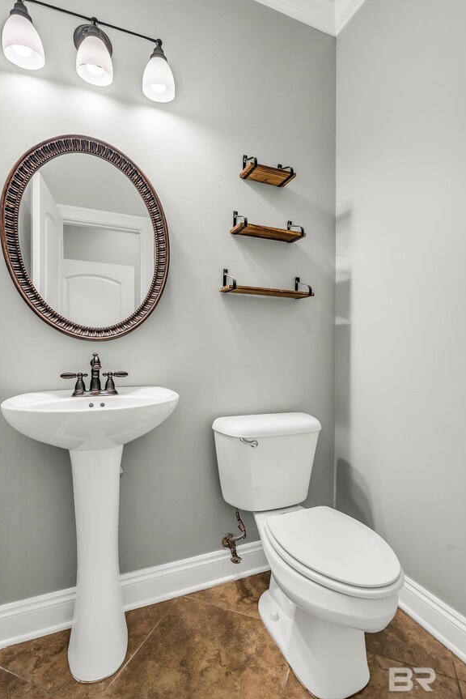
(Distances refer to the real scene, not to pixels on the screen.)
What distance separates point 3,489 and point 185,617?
0.84m

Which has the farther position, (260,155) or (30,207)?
(260,155)

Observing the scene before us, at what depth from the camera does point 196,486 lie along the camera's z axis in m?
1.60

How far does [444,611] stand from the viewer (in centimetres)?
128

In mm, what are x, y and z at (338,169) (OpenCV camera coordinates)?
(538, -912, 1858)

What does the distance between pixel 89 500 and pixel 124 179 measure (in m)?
1.18

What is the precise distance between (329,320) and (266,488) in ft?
2.91

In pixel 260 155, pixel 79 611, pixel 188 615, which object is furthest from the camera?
pixel 260 155

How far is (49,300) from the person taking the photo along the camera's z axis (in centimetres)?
134

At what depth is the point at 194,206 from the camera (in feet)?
5.14

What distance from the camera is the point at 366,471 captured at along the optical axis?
167 cm

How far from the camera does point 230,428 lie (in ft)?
4.78

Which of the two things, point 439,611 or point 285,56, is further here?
point 285,56

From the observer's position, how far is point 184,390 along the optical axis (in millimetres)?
1561

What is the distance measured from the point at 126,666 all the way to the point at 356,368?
143 cm

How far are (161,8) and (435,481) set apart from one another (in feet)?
7.05

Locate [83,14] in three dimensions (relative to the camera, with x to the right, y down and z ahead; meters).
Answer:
(-0.56, -1.26, 1.39)

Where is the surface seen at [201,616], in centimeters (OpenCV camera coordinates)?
(-12, 104, 143)

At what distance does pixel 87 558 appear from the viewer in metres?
1.21

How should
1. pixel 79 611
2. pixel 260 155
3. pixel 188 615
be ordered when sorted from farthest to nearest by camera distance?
pixel 260 155
pixel 188 615
pixel 79 611

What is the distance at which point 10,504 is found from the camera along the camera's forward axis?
1.31 metres

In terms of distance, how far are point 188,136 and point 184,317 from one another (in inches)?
29.9
